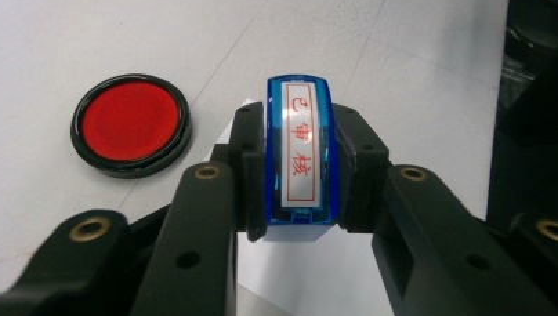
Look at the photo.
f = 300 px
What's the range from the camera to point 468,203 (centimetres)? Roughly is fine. Point 468,203 sits about 19 cm away.
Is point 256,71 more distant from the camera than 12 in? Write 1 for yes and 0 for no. 0
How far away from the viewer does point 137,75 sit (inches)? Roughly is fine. Maybe 8 in.
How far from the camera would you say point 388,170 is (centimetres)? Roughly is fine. 8 cm or so.
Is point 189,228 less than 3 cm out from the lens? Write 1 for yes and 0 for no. 0
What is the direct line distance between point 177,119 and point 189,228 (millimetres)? Around 135 mm.
